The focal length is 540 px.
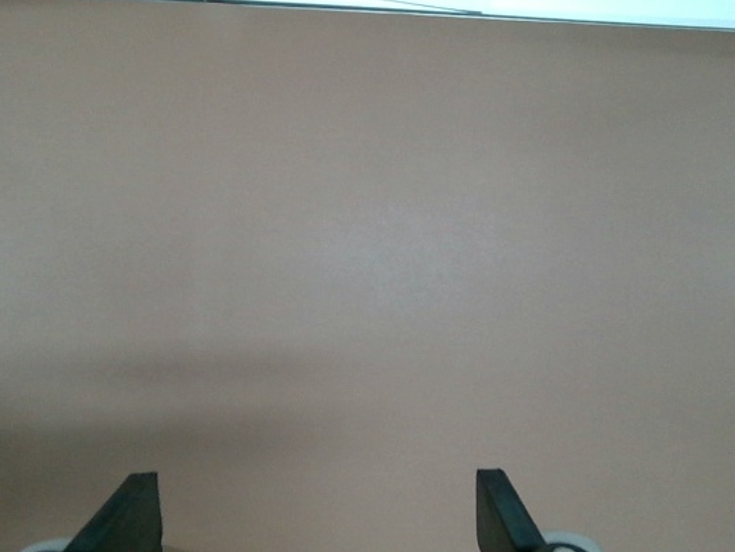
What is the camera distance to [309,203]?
602 mm

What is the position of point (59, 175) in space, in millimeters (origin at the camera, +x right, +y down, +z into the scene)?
(-339, -110, 579)

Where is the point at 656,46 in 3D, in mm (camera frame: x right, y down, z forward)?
(340, -270, 641)

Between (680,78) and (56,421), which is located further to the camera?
(680,78)

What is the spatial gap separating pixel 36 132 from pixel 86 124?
0.180 feet

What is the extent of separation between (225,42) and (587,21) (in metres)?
0.42

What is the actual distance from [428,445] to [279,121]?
401mm

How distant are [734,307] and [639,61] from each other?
0.31 metres

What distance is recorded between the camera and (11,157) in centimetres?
57.6

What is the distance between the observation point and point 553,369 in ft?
2.04

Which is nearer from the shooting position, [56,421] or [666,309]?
[56,421]

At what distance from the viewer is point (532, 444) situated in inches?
24.29

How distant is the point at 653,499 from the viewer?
627 millimetres

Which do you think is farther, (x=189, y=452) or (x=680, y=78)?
(x=680, y=78)

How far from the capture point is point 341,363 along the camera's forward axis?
601 mm

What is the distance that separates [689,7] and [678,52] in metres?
0.05

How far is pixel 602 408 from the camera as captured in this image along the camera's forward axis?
24.59 inches

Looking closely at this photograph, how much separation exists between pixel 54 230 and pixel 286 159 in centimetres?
26.6

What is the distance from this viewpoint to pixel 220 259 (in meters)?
0.59

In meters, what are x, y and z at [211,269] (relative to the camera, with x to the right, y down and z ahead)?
(-0.172, -0.008, 0.591)

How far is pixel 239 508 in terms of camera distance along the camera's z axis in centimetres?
58.7
